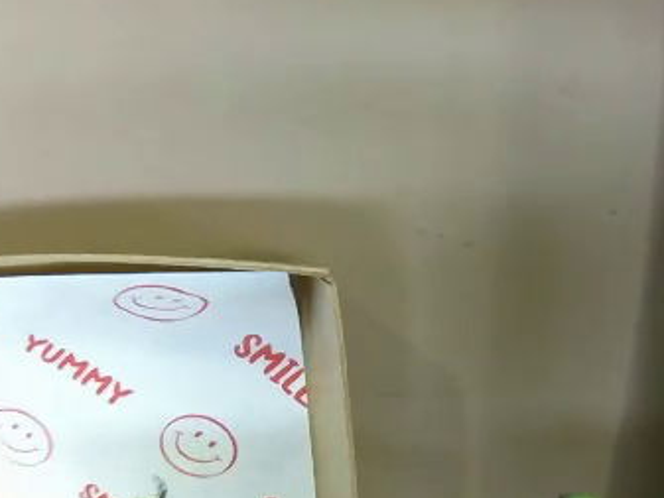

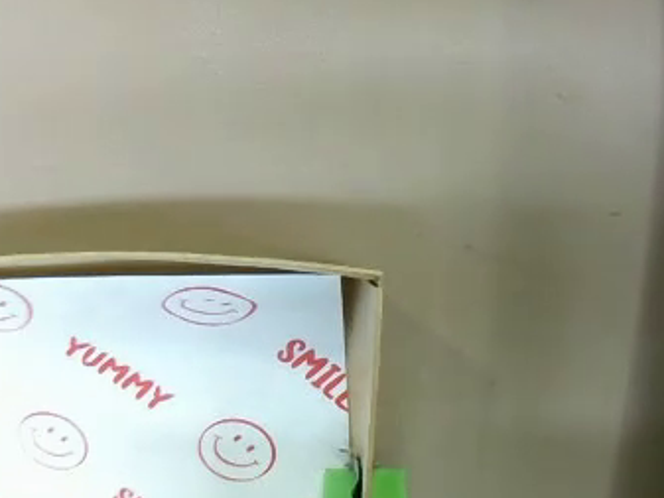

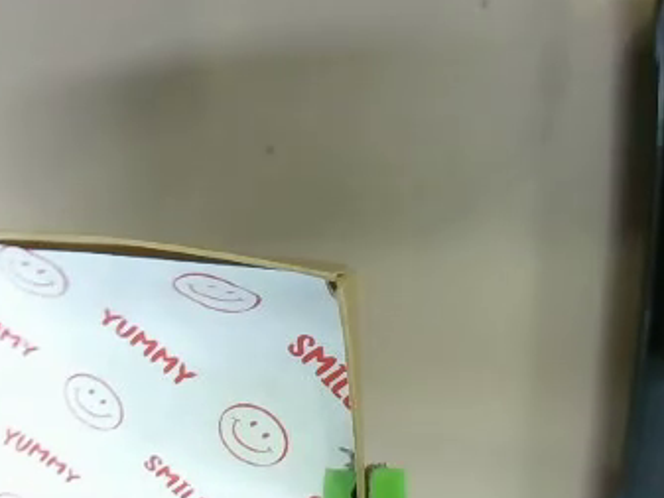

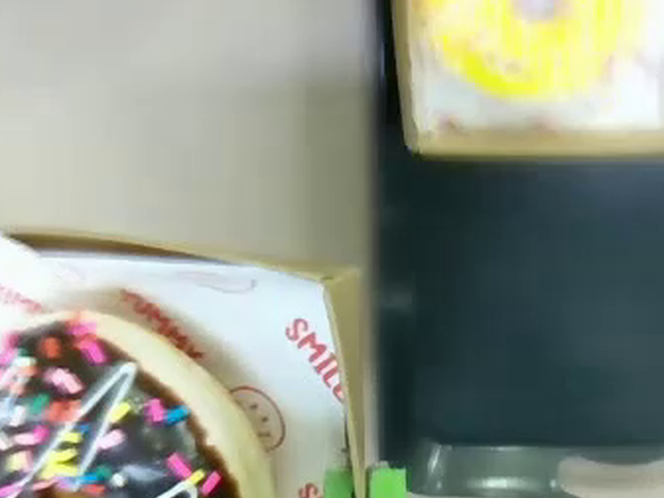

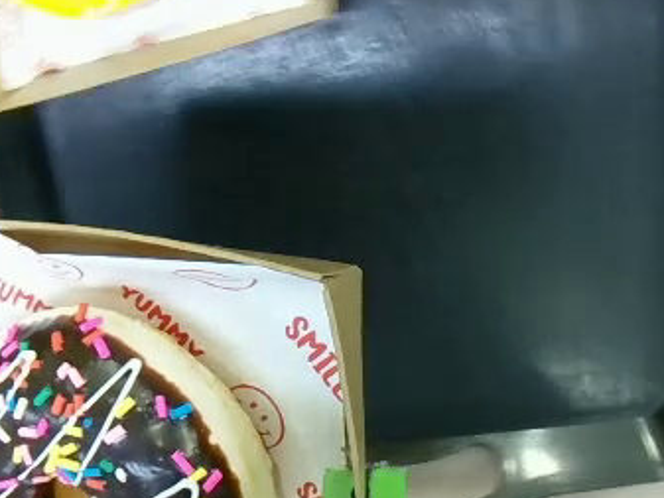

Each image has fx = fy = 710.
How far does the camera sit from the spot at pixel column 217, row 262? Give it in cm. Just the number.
14
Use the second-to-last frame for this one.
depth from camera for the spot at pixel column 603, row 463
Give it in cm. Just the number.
38
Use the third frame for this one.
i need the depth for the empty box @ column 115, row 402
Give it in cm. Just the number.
15
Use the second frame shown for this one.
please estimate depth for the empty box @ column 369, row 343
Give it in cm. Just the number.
13
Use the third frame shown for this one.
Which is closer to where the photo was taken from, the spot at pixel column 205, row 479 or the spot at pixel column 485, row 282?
spot at pixel column 205, row 479
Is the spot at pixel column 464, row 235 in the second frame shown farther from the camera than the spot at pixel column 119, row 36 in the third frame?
No.
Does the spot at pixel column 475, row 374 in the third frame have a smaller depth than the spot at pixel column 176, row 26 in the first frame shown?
No.
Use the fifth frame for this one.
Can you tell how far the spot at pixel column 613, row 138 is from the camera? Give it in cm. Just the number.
25
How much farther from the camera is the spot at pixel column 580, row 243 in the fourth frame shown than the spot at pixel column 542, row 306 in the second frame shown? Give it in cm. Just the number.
20
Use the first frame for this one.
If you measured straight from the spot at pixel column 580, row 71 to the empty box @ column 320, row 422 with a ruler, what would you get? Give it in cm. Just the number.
9
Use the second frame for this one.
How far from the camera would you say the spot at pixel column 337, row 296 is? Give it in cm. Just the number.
13
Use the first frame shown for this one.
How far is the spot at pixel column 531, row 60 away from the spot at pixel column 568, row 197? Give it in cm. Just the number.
3
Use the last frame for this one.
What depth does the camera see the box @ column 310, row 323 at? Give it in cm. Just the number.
14
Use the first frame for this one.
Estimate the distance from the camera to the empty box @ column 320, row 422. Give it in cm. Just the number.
15
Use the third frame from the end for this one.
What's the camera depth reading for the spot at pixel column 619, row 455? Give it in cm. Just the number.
33
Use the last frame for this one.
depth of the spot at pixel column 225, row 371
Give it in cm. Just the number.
15
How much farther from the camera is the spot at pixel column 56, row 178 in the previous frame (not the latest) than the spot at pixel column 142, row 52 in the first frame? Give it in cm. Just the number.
25
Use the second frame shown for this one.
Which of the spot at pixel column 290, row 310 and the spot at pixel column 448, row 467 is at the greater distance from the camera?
spot at pixel column 448, row 467
